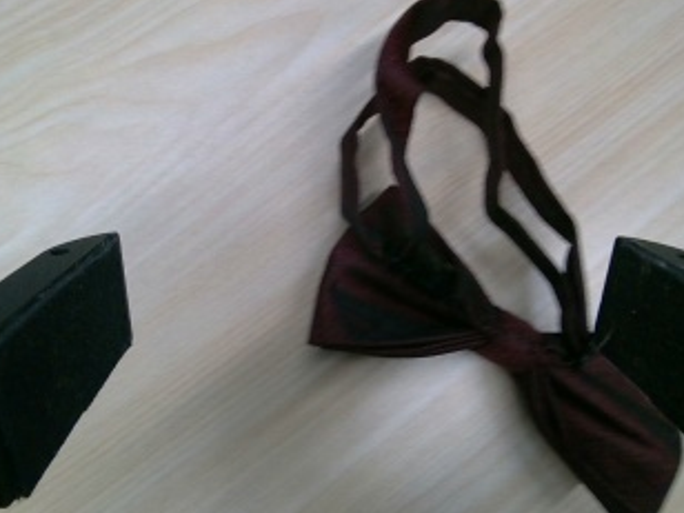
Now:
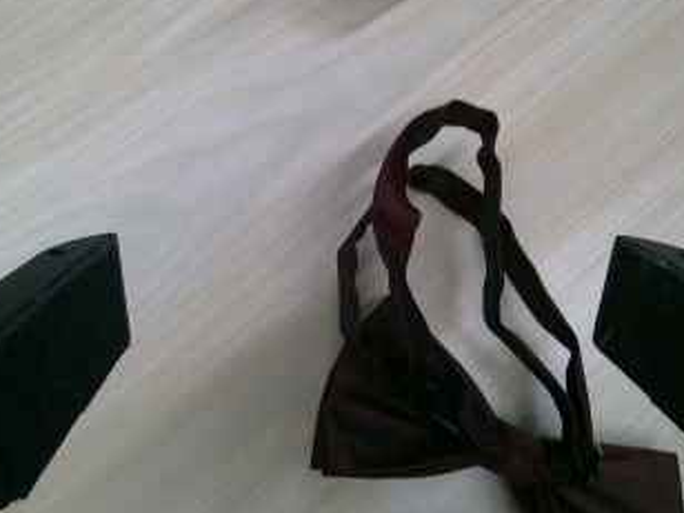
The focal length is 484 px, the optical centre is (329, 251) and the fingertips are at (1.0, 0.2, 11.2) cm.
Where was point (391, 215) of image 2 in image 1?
[393, 84]
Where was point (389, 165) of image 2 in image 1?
[393, 38]
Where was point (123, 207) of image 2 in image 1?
[126, 97]
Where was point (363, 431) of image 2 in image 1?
[361, 310]
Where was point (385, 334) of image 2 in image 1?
[386, 220]
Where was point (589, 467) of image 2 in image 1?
[583, 345]
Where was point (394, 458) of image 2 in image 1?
[392, 336]
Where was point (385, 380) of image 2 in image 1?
[384, 259]
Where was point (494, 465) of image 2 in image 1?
[489, 346]
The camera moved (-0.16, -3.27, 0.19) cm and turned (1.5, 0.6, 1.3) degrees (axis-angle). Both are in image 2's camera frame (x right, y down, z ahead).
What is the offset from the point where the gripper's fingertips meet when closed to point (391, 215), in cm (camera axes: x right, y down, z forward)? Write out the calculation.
In image 1: (393, 84)
Lens distortion: small
Corrected for the turn = (393, 84) rotated by (-1.5, -0.6, -1.3) degrees = (384, 97)
Parallax in y = 97 − 215 = -118 px
Pixels from centre = 97 − 251 = -154 px
Depth = (focal length × move down − pixels from centre × move ahead) / parallax = (484 × (-3.27) − (-154) × 0.19) / (-118) = (-1582.68 − (-29.26)) / (-118) = -1553.42 / (-118) = 13.2 cm
Right of the camera = (x − centre x) × depth / focal length = (391 − 329) × 13.2 / 484 = 1.7 cm
Down from the camera = (y − centre y) × depth / focal length = (215 − 251) × 13.2 / 484 = -1.0 cm
Offset = (right, down, depth) − fingertips = (1.7, -1.0, 13.2) − (1.0, 0.2, 11.2) = (0.7, -1.2, 2.0) cm
Would closing now pinch that exact spot? no
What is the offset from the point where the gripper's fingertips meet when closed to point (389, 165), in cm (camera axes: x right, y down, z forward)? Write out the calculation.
In image 1: (393, 38)
Lens distortion: small
Corrected for the turn = (393, 38) rotated by (-1.5, -0.6, -1.3) degrees = (383, 52)
Parallax in y = 52 − 165 = -113 px
Pixels from centre = 52 − 251 = -199 px
Depth = (focal length × move down − pixels from centre × move ahead) / parallax = (484 × (-3.27) − (-199) × 0.19) / (-113) = (-1582.68 − (-37.81)) / (-113) = -1544.87 / (-113) = 13.7 cm
Right of the camera = (x − centre x) × depth / focal length = (389 − 329) × 13.7 / 484 = 1.7 cm
Down from the camera = (y − centre y) × depth / focal length = (165 − 251) × 13.7 / 484 = -2.4 cm
Offset = (right, down, depth) − fingertips = (1.7, -2.4, 13.7) − (1.0, 0.2, 11.2) = (0.7, -2.6, 2.5) cm
Would closing now pinch that exact spot? no
